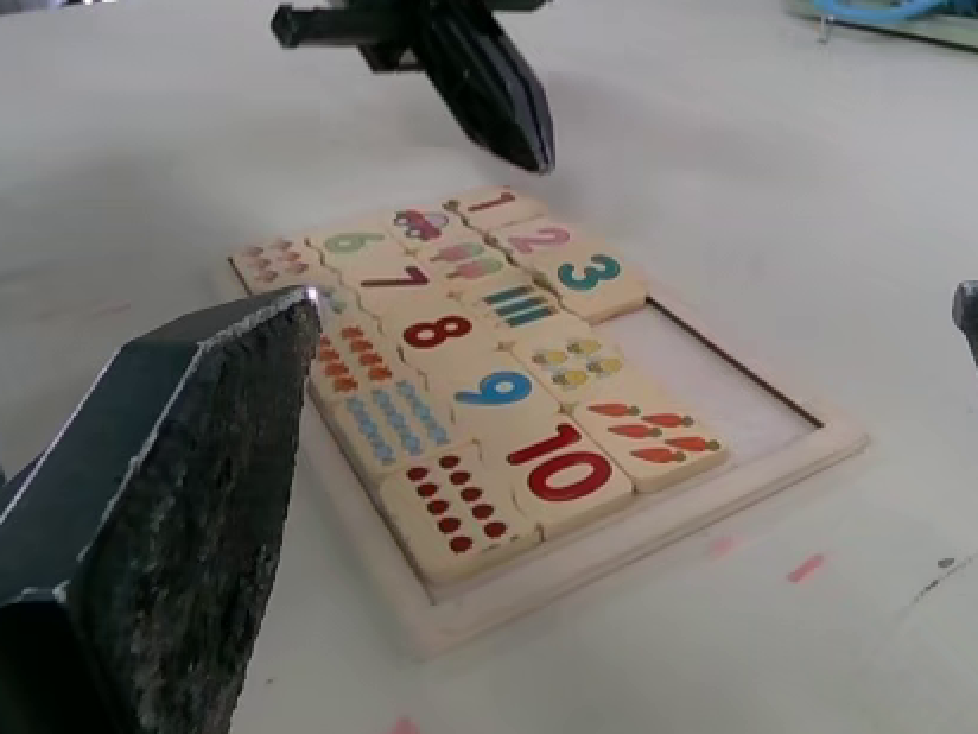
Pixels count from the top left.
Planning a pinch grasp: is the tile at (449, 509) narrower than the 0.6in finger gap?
no
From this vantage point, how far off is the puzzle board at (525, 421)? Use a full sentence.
The puzzle board at (525, 421) has a depth from the camera of 9.7in.
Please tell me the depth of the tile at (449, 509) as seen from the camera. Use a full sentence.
The tile at (449, 509) appears at a camera distance of 8.6in.
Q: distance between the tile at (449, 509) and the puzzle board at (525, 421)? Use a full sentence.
The estimated distance from the puzzle board at (525, 421) to the tile at (449, 509) is 1.4in.
